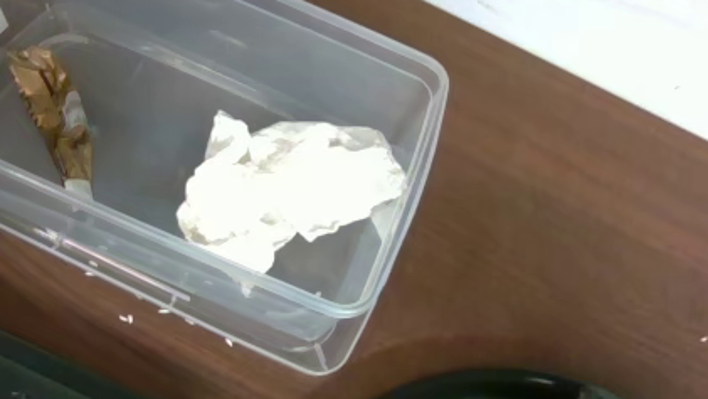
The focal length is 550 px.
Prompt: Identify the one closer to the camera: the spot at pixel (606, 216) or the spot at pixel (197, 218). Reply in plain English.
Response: Of the two, the spot at pixel (606, 216) and the spot at pixel (197, 218), the one nearest the camera is the spot at pixel (197, 218).

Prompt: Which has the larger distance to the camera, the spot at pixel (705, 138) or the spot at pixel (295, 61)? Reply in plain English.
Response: Checking the spot at pixel (705, 138) against the spot at pixel (295, 61), the farther from the camera turns out to be the spot at pixel (705, 138).

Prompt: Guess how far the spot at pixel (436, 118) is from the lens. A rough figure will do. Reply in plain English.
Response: The spot at pixel (436, 118) appears at a camera distance of 338 mm.

